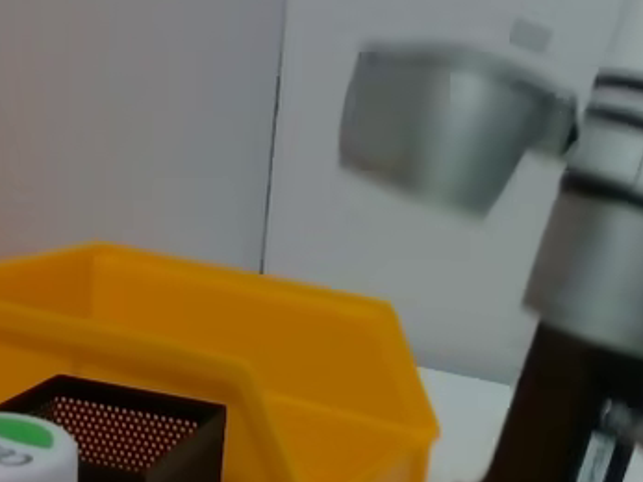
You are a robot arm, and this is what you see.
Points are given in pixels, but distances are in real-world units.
How far from the spot at pixel x=13, y=345 is the spot at pixel x=310, y=360? -> 15.2 cm
If I'm looking through this camera, how far away is the spot at pixel x=273, y=97? -> 91.9 cm
Compute the depth of the spot at pixel x=13, y=345 in camera coordinates. -> 50.1 cm
